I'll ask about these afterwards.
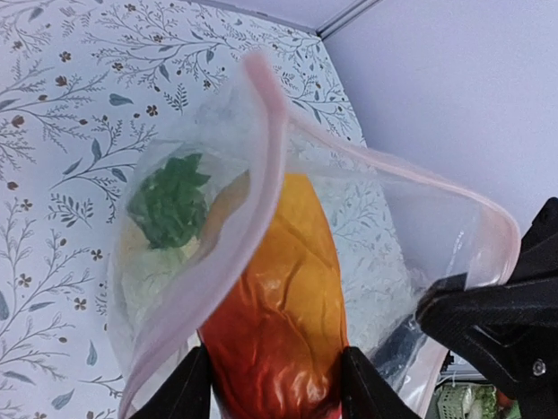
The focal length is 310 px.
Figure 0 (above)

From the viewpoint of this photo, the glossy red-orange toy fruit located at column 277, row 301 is 8.4 centimeters away.
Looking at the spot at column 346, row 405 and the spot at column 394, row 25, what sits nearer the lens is the spot at column 346, row 405.
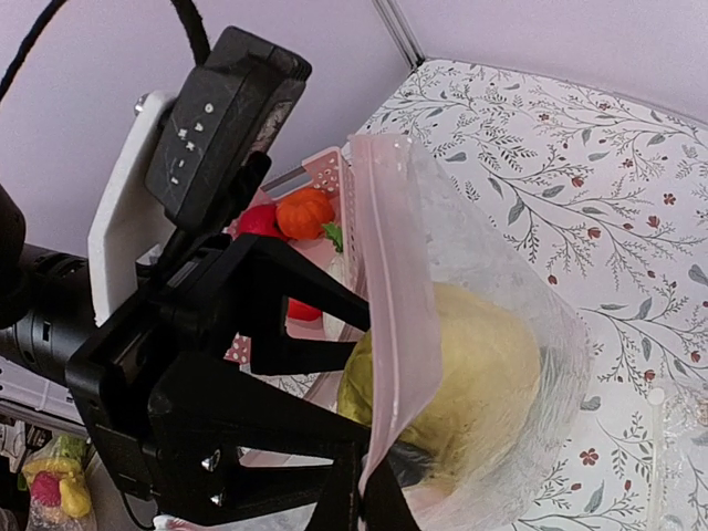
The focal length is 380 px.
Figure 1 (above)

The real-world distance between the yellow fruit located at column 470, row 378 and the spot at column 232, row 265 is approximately 9.1 centimeters.
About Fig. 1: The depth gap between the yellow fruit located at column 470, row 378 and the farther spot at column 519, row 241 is 28.9 centimeters.
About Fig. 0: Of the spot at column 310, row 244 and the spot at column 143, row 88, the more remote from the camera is the spot at column 143, row 88.
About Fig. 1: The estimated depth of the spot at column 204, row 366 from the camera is 8.8 centimeters.
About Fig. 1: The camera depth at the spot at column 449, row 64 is 61.8 centimeters.
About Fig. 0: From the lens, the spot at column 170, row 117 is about 37.3 centimeters away.
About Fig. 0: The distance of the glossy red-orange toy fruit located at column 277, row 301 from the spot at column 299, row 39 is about 69.2 centimeters.
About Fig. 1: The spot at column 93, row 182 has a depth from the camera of 45.6 centimeters.
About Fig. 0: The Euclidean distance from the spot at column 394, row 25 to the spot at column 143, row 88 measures 60.5 centimeters.
